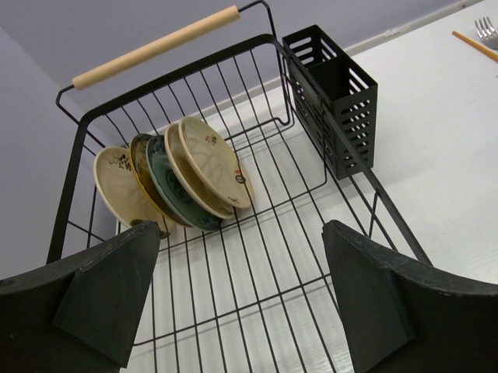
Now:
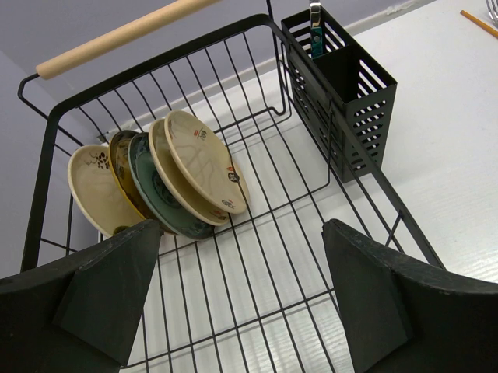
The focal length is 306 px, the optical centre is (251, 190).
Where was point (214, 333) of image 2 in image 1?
[217, 318]
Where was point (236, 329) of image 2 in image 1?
[237, 311]
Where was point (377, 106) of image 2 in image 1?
[362, 104]
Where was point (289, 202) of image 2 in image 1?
[289, 199]
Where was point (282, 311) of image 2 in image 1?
[280, 297]
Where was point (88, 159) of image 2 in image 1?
[111, 159]
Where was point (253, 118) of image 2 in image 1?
[260, 127]
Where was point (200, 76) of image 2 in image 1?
[212, 90]
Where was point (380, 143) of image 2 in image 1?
[369, 141]
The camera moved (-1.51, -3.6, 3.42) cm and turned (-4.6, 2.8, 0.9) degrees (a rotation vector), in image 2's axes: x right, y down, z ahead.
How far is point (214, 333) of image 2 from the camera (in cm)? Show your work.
Same point in image 1: (217, 318)
Lens distortion: small
Corrected for the turn = (217, 318) rotated by (4.6, -2.8, -0.9) degrees = (205, 291)
Parallax in y = 291 - 333 = -42 px
Pixels from centre = 291 - 190 = 101 px
Depth = (focal length * move down - pixels from centre * move ahead) / parallax = (306 * (-3.6) - 101 * 3.42) / (-42) = (-1101.6 - 345.42) / (-42) = -1447.02 / (-42) = 34.5 cm
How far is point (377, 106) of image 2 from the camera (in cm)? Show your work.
Same point in image 1: (362, 104)
Lens distortion: small
Corrected for the turn = (362, 104) rotated by (4.6, -2.8, -0.9) degrees = (346, 77)
Parallax in x = 346 - 377 = -31 px
Pixels from centre = 346 - 251 = 95 px
Depth = (focal length * move right - pixels from centre * move ahead) / parallax = (306 * (-1.51) - 95 * 3.42) / (-31) = (-462.06 - 324.9) / (-31) = -786.96 / (-31) = 25.4 cm
